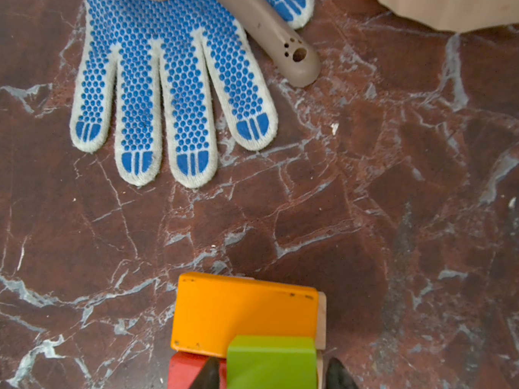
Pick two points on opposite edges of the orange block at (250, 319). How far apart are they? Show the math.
Real size ≈ 5.8 cm
Opposite edges: (175, 310), (317, 328)
Size in pixels = sqrt((317 - 175)^2 + (328 - 310)^2) = 143 px
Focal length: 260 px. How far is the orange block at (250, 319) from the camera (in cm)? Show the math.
Depth = focal length * real size / size in pixels = 260 * 5.8 / 143 = 10.5 cm
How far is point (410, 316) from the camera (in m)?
0.139
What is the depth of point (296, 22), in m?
0.155
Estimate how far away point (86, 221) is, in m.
0.162
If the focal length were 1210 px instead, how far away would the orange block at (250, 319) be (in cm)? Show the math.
Depth = focal length * real size / size in pixels = 1210 * 5.8 / 143 = 49.1 cm
